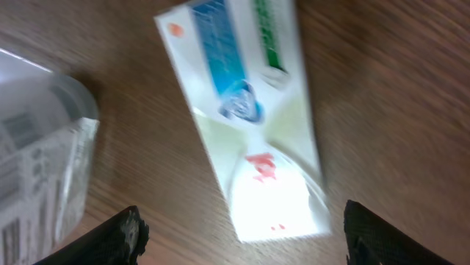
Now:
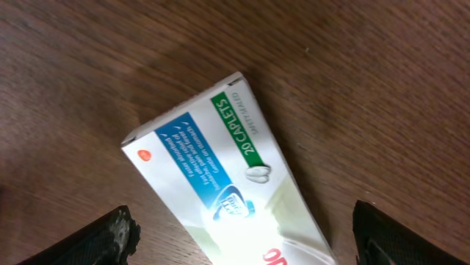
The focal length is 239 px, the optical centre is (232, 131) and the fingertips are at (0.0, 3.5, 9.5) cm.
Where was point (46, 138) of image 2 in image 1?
[135, 35]
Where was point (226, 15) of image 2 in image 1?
out of view
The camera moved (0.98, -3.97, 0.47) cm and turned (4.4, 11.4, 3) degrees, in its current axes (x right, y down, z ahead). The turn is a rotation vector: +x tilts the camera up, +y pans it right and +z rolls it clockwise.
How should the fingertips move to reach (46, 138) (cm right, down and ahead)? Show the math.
In image 1: (135, 35)
Lens distortion: small
Corrected for the turn = (135, 35) rotated by (-4.4, -11.4, -3) degrees = (73, 53)
Parallax in y = 53 - 138 = -85 px
Pixels from centre = 53 - 131 = -78 px
Depth = (focal length * move down - pixels from centre * move ahead) / parallax = (239 * (-3.97) - (-78) * 0.47) / (-85) = (-948.83 - (-36.66)) / (-85) = -912.17 / (-85) = 10.7 cm
Right of the camera = (x - centre x) * depth / focal length = (46 - 232) * 10.7 / 239 = -8.3 cm
Down from the camera = (y - centre y) * depth / focal length = (138 - 131) * 10.7 / 239 = 0.3 cm
Offset = (right, down, depth) - fingertips = (-8.3, 0.3, 10.7) - (0.0, 3.5, 9.5) = (-8.3, -3.2, 1.2) cm
Would closing now pinch that exact spot? no
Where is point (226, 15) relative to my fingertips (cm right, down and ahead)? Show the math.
In image 1: out of view, so can't triangulate
Depth by eye ≈ 9.7 cm
Right of the camera = (x - centre x) * depth / focal length = (226 - 232) * 9.7 / 239 = -0.2 cm
Down from the camera = (y - centre y) * depth / focal length = (15 - 131) * 9.7 / 239 = -4.7 cm
Offset = (right, down, depth) - fingertips = (-0.2, -4.7, 9.7) - (0.0, 3.5, 9.5) = (-0.2, -8.2, 0.2) cm
Would closing now pinch that exact spot? no
